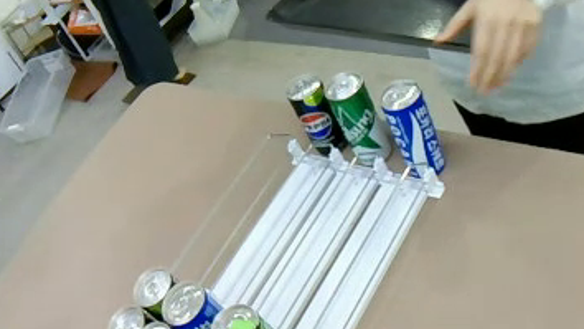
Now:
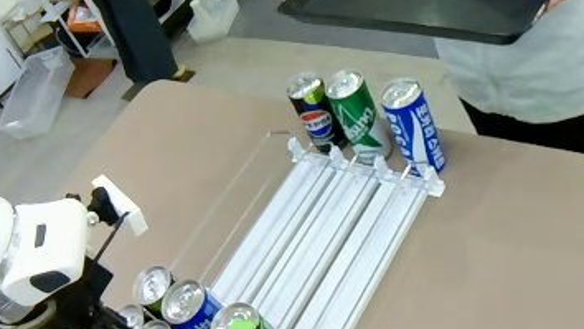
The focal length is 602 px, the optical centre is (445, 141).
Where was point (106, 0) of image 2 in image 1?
[106, 3]
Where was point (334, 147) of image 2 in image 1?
[333, 149]
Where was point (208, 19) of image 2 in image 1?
[209, 21]
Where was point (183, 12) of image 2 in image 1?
[184, 15]
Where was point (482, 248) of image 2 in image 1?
[482, 249]
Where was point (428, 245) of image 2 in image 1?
[427, 246]
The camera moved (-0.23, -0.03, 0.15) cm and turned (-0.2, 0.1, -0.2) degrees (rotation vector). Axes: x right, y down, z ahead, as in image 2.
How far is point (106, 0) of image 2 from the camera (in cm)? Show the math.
Same point in image 1: (106, 3)
Lens distortion: too large to triangulate
Depth by eye ≈ 218.3 cm
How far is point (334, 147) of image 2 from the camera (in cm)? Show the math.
Same point in image 1: (333, 149)
Lens distortion: small
With the camera's turn undone = (333, 149) rotated by (0.2, -0.1, 0.2) degrees = (332, 147)
Shift in x = 332 − 334 = -2 px, too small to triangulate
Depth by eye ≈ 80.8 cm
